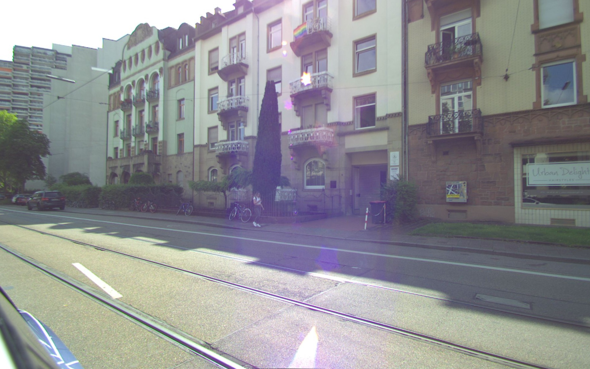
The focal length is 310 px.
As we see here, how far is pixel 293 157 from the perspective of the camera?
68.3 feet

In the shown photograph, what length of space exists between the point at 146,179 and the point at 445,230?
79.1ft

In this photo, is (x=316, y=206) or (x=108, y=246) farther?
(x=316, y=206)

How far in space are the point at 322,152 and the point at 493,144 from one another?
887 centimetres

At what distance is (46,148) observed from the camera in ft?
162

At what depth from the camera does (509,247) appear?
877cm

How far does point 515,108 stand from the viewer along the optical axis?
46.3ft

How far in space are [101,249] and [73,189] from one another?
2968 centimetres

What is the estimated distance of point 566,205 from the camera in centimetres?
1293

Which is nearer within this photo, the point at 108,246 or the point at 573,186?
the point at 108,246

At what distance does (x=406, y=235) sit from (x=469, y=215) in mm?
5993

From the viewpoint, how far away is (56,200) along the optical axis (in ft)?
88.8

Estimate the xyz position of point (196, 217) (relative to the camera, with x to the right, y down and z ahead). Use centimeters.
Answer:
(-566, 201, 1846)

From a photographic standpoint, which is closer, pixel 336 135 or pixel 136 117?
pixel 336 135

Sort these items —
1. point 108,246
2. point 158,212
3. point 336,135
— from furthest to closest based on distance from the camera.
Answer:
point 158,212
point 336,135
point 108,246

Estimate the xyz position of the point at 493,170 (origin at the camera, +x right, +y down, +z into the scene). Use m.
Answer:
(9.66, -0.60, 14.61)

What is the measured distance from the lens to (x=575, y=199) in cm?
1431

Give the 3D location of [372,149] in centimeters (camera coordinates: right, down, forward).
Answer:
(483, -196, 1808)

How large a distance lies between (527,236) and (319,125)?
13372 millimetres

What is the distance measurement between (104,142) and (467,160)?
48.9 meters

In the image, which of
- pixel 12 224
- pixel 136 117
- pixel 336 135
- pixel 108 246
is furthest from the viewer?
pixel 136 117

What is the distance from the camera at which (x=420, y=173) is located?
54.5 ft

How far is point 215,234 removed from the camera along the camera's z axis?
1171 centimetres
